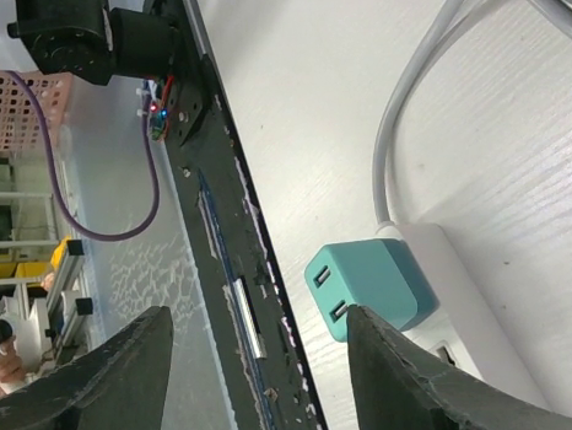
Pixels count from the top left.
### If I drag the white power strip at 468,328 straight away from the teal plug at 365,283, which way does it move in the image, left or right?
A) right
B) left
A)

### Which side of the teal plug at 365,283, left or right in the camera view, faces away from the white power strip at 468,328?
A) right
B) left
B)

